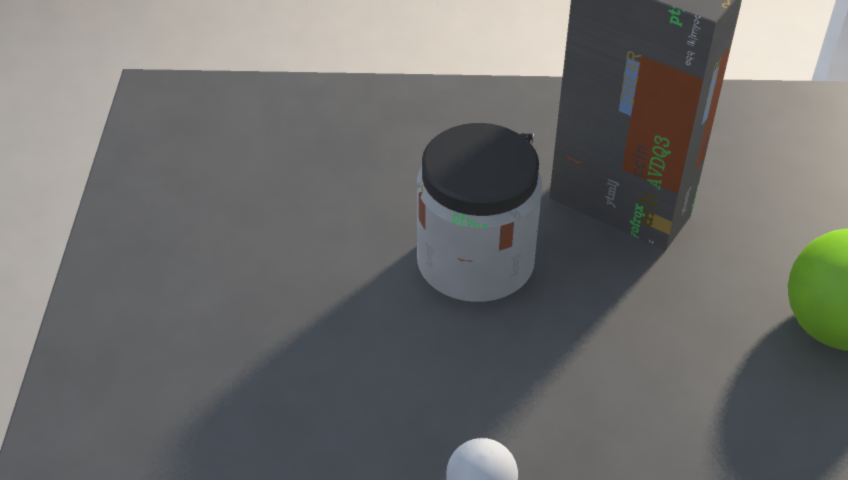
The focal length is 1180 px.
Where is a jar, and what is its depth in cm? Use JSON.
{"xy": [478, 211], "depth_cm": 70.6}
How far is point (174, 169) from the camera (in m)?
0.856
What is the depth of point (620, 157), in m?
0.771
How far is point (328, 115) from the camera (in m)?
0.897
